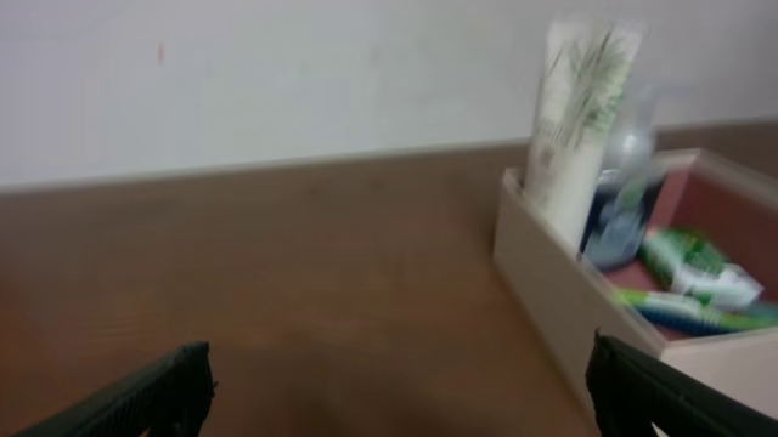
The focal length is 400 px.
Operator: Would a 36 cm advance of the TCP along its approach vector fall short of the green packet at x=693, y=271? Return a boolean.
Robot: false
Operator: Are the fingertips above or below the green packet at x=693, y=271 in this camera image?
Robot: In the camera image, the fingertips are below the green packet at x=693, y=271.
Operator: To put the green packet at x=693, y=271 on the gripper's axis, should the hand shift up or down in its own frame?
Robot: In the end effector's frame, pointing straight at the green packet at x=693, y=271 requires the gripper to move down.
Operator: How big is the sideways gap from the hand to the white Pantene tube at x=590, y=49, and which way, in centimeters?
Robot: For the white Pantene tube at x=590, y=49: 12.1 cm to the right.
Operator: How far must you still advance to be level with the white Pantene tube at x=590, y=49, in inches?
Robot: The white Pantene tube at x=590, y=49: 7.4 in.
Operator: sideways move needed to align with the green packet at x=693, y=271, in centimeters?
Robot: About 24.0 cm to the right, I think.
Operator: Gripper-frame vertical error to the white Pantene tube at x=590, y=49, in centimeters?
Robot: In the gripper's frame, the vertical correction needed to align with the white Pantene tube at x=590, y=49 is 6.1 cm up.
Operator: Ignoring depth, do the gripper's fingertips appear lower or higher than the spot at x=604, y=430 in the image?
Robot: In the image, the gripper's fingertips appear higher than the spot at x=604, y=430.
